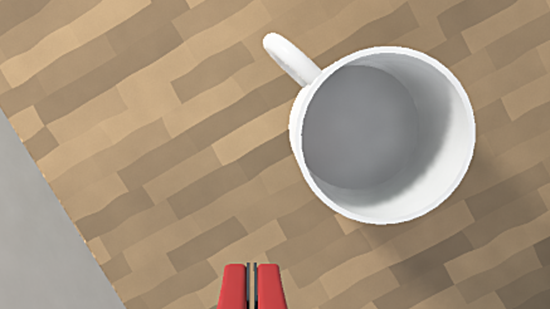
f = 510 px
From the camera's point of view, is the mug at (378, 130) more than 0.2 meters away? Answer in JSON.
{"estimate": true}

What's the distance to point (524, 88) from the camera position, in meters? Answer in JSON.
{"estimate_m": 0.349}

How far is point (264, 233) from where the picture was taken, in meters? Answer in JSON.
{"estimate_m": 0.358}

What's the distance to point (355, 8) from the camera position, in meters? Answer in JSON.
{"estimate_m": 0.342}

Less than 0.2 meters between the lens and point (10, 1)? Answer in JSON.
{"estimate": false}

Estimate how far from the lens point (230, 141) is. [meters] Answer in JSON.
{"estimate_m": 0.351}

